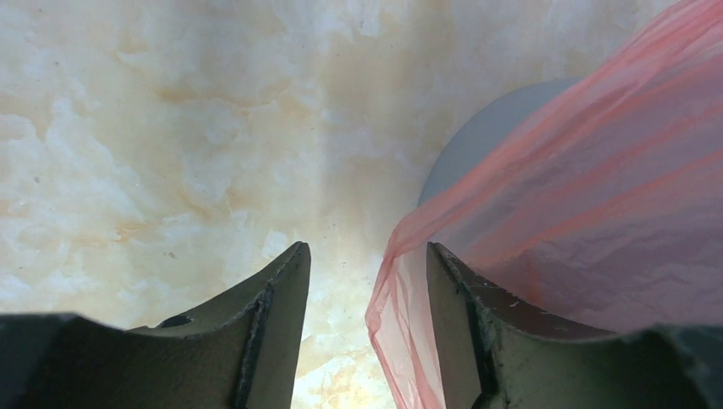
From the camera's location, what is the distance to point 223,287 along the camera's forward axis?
20.8cm

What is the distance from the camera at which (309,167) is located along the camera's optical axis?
7.96 inches

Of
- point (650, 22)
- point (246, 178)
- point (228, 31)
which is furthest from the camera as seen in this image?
point (650, 22)

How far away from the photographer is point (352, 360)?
0.246m

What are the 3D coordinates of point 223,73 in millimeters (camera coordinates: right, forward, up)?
(-70, 178, 64)

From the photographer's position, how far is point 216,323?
0.234ft

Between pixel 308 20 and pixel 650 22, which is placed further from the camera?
pixel 650 22

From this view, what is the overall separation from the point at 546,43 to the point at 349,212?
15.5 cm

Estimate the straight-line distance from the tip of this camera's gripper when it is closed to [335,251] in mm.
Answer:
74

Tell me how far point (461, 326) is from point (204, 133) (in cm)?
15.4

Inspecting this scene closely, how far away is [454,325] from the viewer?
0.102 meters

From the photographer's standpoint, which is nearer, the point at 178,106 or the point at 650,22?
the point at 178,106

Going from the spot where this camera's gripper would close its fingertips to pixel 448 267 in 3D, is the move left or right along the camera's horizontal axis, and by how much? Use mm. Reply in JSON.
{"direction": "right", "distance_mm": 25}

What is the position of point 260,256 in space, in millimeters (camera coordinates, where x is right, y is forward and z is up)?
(-61, 208, -29)

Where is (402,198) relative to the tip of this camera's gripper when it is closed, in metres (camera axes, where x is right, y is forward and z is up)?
(0.021, 0.073, 0.023)

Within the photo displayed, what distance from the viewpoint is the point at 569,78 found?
0.230 meters

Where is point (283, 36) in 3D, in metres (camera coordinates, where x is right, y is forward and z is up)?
(-0.041, 0.180, 0.083)

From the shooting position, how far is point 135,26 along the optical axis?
0.163 meters

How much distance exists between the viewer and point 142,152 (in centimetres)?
17.8

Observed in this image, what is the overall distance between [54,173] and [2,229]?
0.119 ft

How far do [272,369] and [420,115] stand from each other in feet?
0.522

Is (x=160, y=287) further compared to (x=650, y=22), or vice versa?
(x=650, y=22)

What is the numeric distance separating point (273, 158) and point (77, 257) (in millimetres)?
110

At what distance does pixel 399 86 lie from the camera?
20.3cm

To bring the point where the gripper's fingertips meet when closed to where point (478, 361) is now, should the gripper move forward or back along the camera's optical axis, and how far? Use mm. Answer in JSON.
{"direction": "back", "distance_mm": 70}

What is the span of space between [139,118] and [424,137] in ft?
0.484

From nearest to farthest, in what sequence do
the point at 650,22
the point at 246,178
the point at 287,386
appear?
the point at 287,386 < the point at 246,178 < the point at 650,22
